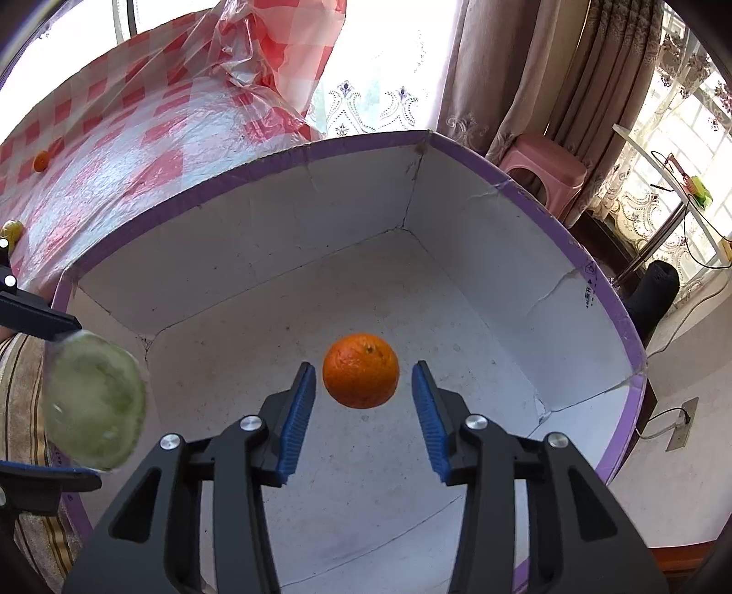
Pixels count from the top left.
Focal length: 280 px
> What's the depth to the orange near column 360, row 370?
11.0 cm
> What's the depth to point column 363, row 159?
19.4 cm
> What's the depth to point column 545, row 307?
17.9 cm
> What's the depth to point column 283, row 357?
21.1 cm
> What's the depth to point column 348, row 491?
16.4 cm
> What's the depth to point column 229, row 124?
19.7 cm
